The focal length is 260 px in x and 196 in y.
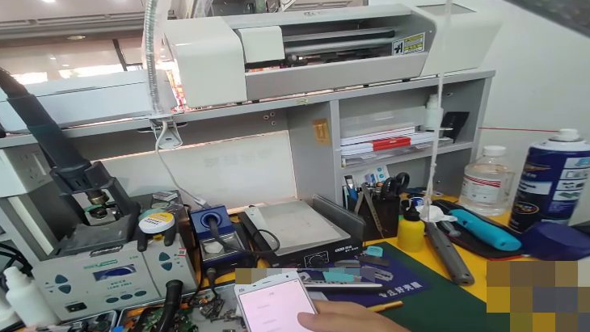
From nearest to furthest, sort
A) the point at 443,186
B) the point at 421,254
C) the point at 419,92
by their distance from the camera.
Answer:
the point at 421,254
the point at 419,92
the point at 443,186

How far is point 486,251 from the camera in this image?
47.5 cm

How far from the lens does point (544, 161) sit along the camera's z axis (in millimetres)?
473

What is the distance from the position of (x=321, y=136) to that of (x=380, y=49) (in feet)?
0.790

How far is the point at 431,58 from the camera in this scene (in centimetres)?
47.8

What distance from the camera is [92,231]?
31.9 cm

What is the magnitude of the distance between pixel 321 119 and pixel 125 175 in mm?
439

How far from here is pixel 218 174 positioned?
591mm

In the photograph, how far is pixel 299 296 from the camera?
25.6 centimetres

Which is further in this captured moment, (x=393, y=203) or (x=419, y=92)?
(x=419, y=92)

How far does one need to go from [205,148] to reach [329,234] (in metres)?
0.340

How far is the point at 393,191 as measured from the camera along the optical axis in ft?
1.547

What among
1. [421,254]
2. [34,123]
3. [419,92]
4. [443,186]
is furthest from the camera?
[443,186]

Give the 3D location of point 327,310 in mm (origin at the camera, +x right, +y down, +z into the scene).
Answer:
(28, 178, 250)

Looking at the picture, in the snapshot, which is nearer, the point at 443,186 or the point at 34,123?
the point at 34,123

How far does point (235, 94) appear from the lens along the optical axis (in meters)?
0.352

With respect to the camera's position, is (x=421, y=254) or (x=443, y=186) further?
(x=443, y=186)

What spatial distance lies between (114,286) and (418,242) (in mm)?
473

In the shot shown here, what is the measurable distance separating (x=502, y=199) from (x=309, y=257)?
40.5 centimetres

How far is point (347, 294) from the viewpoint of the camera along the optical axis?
1.245ft

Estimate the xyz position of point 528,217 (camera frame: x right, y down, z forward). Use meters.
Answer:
(0.373, 0.114, 0.519)

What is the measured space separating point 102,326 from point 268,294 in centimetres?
26.0

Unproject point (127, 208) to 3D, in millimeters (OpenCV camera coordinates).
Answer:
(-253, 85, 346)
